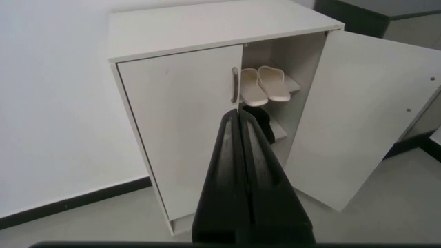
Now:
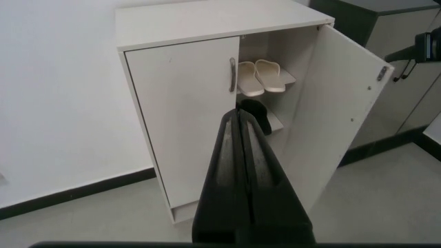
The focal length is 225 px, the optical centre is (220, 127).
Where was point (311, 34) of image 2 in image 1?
[318, 39]
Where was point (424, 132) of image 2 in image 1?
[430, 137]
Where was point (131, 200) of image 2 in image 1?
[128, 210]
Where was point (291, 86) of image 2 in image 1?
[296, 93]
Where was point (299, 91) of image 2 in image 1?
[304, 98]
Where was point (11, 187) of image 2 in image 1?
[2, 198]
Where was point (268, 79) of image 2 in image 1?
[272, 87]
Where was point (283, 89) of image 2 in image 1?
[288, 98]
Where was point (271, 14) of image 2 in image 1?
[276, 19]
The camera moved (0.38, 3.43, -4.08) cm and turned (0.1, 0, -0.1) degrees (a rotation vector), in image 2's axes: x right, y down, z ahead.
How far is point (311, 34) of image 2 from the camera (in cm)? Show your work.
Match in image 1: (318, 39)
Lens distortion: small
With the camera's turn undone = (318, 39) rotated by (-0.1, 0, 0.1) degrees = (318, 40)
Shift in x = 318 - 311 = 7 px, too small to triangulate
Estimated depth ≈ 65.8 cm
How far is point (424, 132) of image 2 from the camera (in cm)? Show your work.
Match in image 1: (430, 137)
Lens distortion: small
With the camera's turn undone = (430, 137) rotated by (-0.1, 0, 0.1) degrees = (430, 138)
Shift in x = 430 - 424 = 6 px, too small to triangulate
Estimated depth ≈ 144.7 cm
